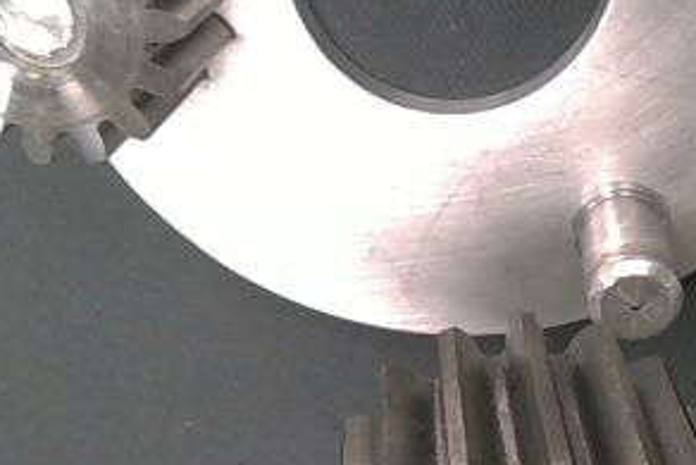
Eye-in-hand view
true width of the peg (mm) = 14
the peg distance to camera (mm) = 139
